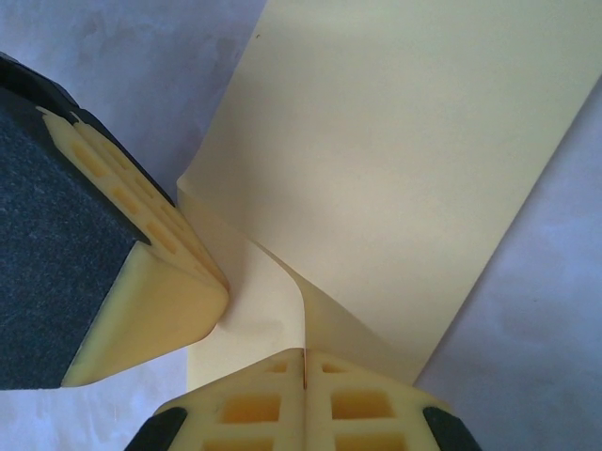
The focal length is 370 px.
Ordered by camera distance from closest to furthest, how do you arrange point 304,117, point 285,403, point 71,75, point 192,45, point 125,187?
point 285,403
point 125,187
point 304,117
point 192,45
point 71,75

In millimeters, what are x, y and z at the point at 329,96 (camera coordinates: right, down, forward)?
(9, -40, 111)

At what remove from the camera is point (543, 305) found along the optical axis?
76 mm

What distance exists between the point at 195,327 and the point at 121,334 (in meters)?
0.024

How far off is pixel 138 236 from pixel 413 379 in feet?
0.224

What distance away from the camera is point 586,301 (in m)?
0.073

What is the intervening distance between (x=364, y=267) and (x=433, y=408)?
0.128 ft

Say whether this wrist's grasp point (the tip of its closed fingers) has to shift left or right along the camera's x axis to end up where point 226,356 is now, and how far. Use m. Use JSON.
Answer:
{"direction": "left", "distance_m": 0.023}

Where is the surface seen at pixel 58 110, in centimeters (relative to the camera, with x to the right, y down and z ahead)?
(-6.2, -3.0, 9.3)

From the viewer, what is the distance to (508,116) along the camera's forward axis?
8.7 cm

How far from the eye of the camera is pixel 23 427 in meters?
0.146

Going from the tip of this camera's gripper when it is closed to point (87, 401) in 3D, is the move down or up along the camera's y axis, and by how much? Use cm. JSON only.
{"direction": "down", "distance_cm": 2.7}

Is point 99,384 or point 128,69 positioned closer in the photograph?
point 99,384

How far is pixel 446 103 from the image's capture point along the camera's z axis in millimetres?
94

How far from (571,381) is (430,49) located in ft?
0.279

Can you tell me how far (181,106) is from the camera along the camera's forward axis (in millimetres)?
141

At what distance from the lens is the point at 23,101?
0.252ft

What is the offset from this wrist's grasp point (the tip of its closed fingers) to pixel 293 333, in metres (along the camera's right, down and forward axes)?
(-0.003, -0.007, 0.007)

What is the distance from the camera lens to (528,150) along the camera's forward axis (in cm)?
8.3

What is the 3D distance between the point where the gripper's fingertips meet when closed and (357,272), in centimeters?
2.8

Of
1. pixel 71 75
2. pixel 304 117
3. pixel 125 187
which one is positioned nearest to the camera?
pixel 125 187

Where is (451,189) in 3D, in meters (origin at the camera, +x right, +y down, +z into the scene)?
(0.037, -0.010, 0.089)

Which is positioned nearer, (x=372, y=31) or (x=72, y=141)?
(x=72, y=141)

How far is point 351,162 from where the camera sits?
0.338ft

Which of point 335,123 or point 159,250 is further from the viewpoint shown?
point 335,123

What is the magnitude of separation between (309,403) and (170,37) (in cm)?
15.2

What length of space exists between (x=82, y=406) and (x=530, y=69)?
0.573 feet
